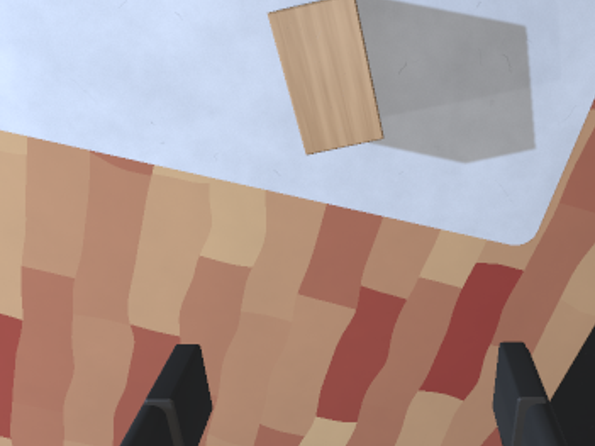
In this image, the depth of the block at x=328, y=73 is roughly 0.280m.
As the crow flies, the spot at pixel x=463, y=221 to the block at x=328, y=73 is 0.158m.
Of the spot at pixel x=455, y=402 and the spot at pixel x=227, y=78, the one sitting further away is the spot at pixel x=455, y=402.
